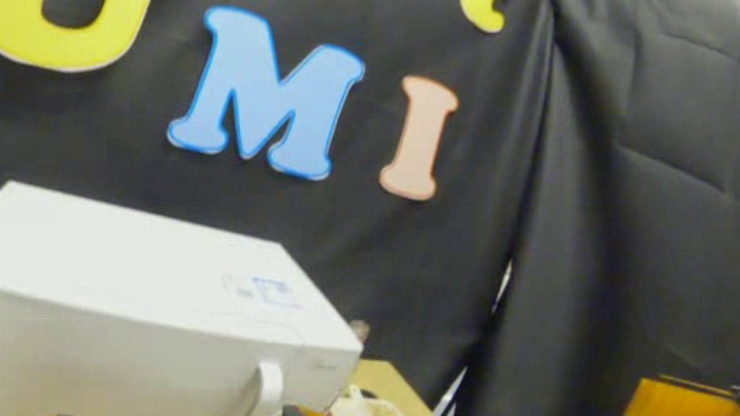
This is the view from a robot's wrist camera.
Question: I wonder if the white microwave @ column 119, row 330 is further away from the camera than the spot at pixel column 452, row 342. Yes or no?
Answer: no

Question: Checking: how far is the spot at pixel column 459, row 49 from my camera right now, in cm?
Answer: It's roughly 110.5 cm from the lens.

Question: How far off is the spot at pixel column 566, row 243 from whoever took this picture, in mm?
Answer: The camera is 1132 mm from the spot at pixel column 566, row 243.

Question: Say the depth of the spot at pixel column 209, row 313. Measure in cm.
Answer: Around 38.0 cm.

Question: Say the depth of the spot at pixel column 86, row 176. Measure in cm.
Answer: 68.2 cm from the camera.

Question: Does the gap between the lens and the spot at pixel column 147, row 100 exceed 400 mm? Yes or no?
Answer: yes

